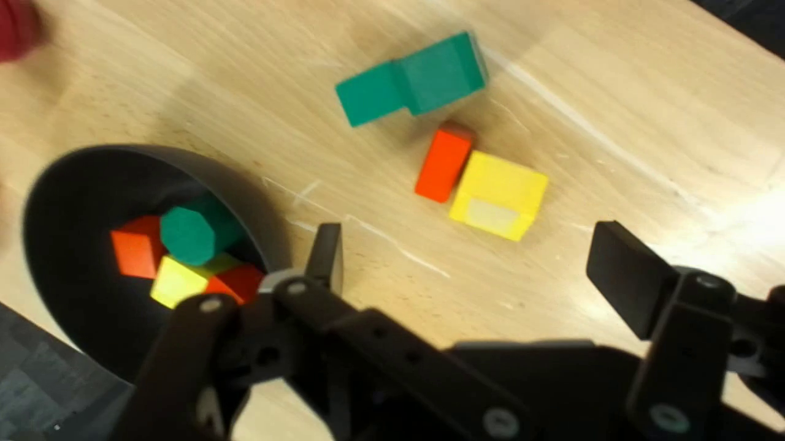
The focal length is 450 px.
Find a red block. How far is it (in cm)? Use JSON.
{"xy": [140, 250], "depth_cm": 29.3}
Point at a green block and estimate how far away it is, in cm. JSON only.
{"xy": [203, 230], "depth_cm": 27.1}
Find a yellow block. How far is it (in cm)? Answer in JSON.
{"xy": [500, 193], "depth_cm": 22.4}
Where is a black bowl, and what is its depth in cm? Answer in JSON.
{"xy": [107, 184], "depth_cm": 28.4}
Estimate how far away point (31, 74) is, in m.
0.307
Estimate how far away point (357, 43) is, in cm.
25.0
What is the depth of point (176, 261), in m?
0.289
